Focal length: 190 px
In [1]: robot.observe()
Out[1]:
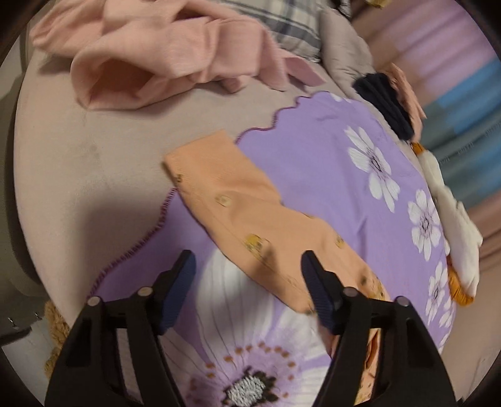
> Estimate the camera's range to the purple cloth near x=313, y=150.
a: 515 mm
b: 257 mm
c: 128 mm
b
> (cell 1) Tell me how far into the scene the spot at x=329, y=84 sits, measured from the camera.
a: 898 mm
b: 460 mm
b
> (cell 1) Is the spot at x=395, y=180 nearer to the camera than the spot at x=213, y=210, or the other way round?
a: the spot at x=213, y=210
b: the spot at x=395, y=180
a
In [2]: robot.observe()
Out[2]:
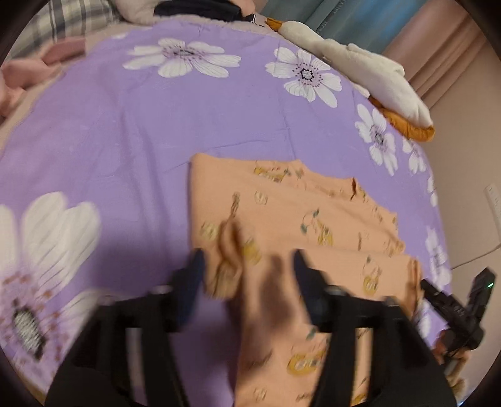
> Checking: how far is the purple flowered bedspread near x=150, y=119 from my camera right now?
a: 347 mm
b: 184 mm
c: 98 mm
b
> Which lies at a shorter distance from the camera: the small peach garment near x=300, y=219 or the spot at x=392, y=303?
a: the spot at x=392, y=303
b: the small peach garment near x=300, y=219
a
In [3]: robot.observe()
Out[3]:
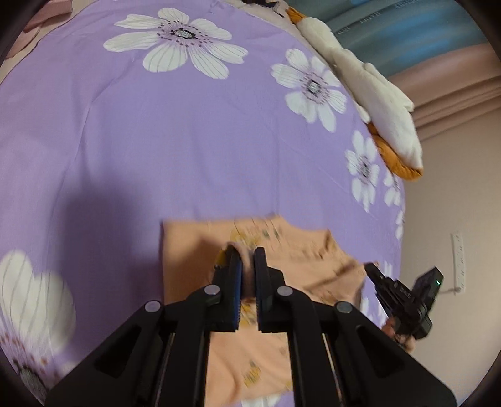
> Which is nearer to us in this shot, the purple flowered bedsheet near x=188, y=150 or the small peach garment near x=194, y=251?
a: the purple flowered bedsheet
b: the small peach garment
b
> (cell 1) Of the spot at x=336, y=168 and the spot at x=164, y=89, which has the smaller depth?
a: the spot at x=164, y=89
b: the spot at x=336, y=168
a
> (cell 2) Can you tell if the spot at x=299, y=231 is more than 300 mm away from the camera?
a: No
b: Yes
a
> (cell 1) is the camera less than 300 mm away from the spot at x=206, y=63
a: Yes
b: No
a
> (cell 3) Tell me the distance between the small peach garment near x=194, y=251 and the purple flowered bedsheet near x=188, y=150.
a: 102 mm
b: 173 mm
a
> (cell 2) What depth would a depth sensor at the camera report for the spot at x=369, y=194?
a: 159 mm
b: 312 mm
b
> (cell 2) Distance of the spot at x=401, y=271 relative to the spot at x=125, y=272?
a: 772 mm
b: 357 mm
b
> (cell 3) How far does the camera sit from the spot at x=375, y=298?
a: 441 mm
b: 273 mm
a
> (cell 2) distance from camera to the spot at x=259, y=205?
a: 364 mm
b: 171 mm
b
